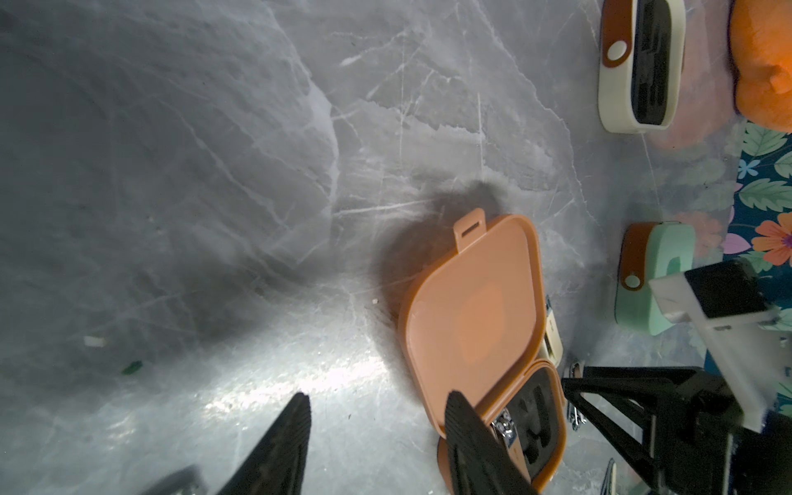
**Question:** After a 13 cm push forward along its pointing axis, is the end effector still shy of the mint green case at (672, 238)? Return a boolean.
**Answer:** True

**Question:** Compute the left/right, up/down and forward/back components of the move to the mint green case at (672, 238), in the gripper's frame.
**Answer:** Move the gripper 29.1 cm to the right, 2.7 cm down and 18.8 cm forward.

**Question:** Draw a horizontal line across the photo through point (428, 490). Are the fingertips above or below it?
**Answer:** The fingertips appear above point (428, 490) in the photo.

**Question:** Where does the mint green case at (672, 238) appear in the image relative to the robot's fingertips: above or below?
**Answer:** In the image, the mint green case at (672, 238) is above the robot's fingertips.

